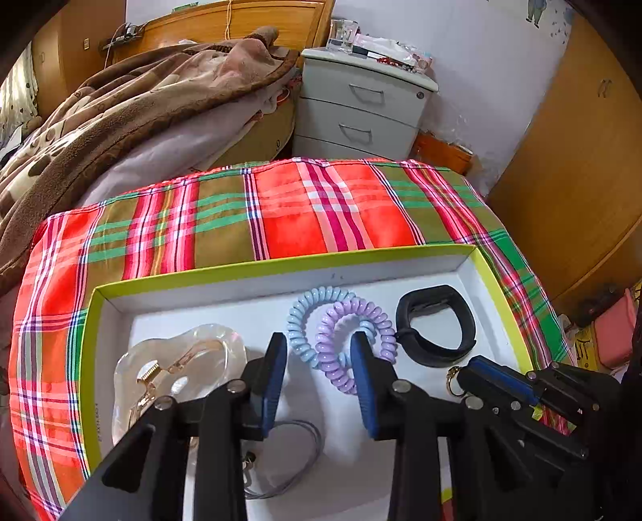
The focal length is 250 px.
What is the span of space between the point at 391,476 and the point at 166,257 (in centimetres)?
20.6

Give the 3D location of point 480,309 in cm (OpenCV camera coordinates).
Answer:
(13.3, 2.7, 16.8)

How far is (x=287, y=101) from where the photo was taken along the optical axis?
621mm

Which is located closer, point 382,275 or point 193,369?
point 193,369

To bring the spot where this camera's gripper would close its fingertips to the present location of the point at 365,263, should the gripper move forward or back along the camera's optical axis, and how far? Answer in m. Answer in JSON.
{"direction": "forward", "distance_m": 0.023}

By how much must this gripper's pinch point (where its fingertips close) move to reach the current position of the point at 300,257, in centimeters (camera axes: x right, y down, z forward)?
(-0.9, -4.5, 0.6)

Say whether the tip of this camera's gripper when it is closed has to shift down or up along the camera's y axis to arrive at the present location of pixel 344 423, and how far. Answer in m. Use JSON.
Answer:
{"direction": "down", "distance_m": 0.048}

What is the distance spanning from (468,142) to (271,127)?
962 millimetres

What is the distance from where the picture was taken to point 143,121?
0.910ft

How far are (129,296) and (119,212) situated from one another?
11.2 centimetres

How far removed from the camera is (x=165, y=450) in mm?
46

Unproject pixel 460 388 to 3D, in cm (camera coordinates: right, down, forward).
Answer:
(9.8, 7.8, 13.6)

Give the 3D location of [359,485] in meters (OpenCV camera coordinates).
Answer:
(0.023, 0.117, 0.099)

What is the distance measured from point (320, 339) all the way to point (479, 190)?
1.420m

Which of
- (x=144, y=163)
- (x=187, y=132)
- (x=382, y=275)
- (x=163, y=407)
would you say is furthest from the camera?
(x=187, y=132)

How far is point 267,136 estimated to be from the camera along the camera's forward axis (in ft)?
1.996

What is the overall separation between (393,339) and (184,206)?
190mm

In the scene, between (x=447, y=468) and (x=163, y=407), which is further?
(x=447, y=468)

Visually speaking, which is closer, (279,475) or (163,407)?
(163,407)

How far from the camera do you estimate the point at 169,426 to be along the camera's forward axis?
0.179 ft

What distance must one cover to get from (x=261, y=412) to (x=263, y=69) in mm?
714

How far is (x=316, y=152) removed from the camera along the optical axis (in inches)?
30.05

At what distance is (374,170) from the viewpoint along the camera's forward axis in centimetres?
24.4

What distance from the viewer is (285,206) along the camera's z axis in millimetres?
190

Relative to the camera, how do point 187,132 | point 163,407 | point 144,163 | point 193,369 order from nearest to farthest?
point 163,407 < point 193,369 < point 144,163 < point 187,132

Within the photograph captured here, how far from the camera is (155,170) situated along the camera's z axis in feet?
0.997

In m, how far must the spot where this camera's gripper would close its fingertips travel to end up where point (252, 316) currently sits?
0.043
